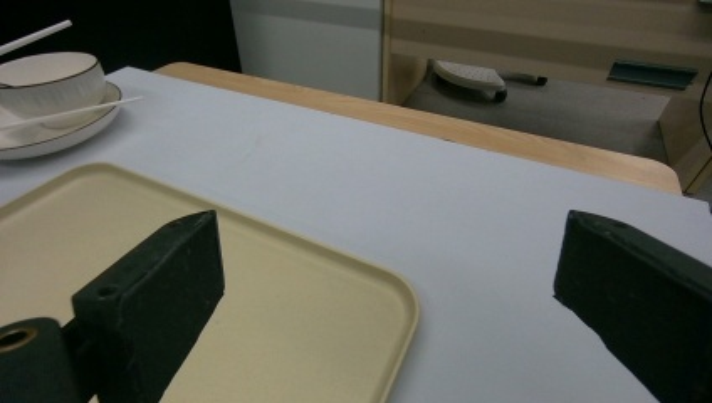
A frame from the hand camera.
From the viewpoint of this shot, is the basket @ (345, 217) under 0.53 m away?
not in this picture
Point to a beige tray, then give the depth in meters.
(259, 284), 0.273 m
